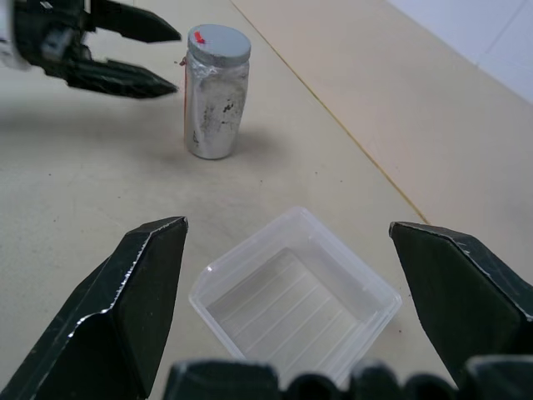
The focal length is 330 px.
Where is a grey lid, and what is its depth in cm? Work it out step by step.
Pixel: (226, 47)
Opposite edges: (188, 39), (250, 52)
Apparent size = sqrt((250 - 188)**2 + (52 - 39)**2) = 63 px
True size ~ 4.8 cm
Depth = focal length * true size / apparent size = 330 * 4.8 / 63 = 25.1 cm
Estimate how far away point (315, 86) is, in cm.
45.8
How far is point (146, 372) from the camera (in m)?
0.068
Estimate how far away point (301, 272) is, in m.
0.279
